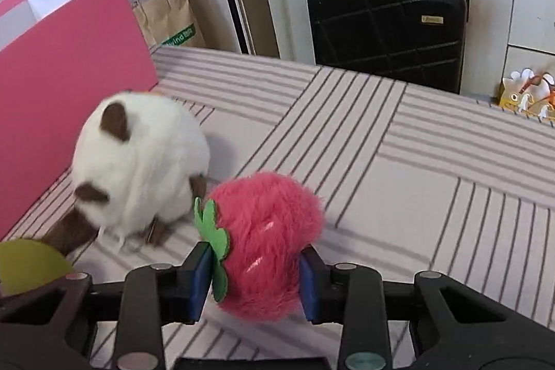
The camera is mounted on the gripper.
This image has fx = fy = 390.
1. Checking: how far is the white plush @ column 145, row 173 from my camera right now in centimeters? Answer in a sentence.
The camera sees the white plush @ column 145, row 173 at a depth of 18.9cm.
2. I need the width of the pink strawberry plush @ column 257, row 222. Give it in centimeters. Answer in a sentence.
Side to side, the width of the pink strawberry plush @ column 257, row 222 is about 4.1cm.
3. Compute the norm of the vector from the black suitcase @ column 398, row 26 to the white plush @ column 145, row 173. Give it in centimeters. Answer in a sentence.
Taking depth into account, the black suitcase @ column 398, row 26 and the white plush @ column 145, row 173 are 72.5cm apart.
